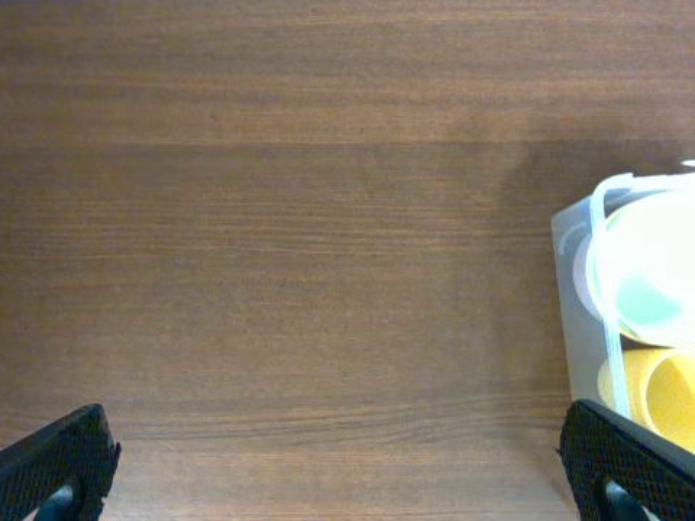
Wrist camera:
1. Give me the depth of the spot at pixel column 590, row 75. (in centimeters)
Its depth is about 45 cm.
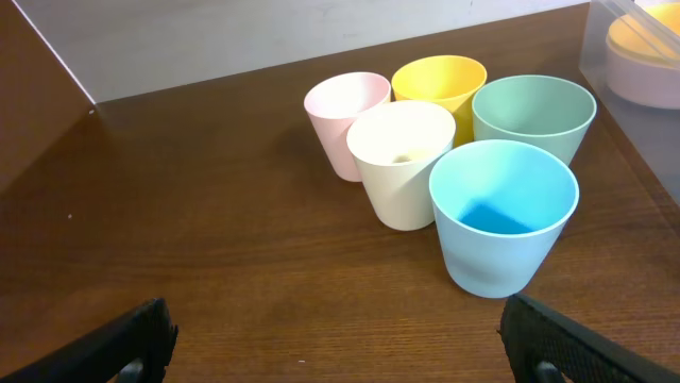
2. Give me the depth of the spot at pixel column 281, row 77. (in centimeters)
Its depth is about 57 cm.
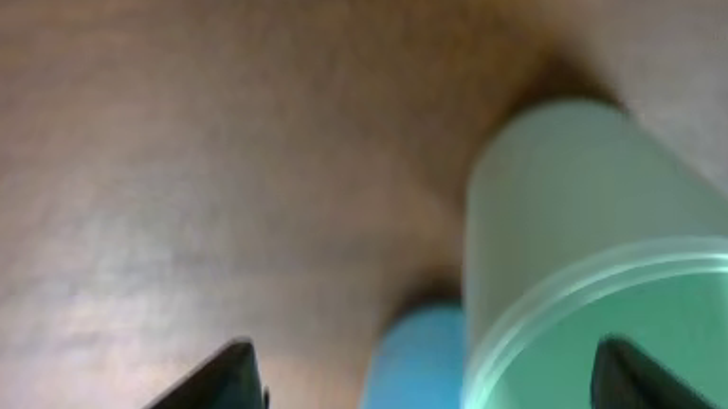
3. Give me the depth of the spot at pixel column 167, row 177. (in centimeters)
Its depth is about 20 cm.
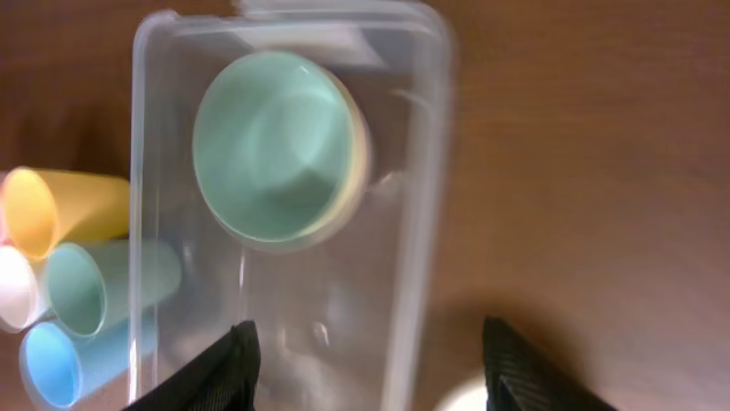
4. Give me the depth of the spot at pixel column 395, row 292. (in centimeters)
Its depth is about 28 cm.
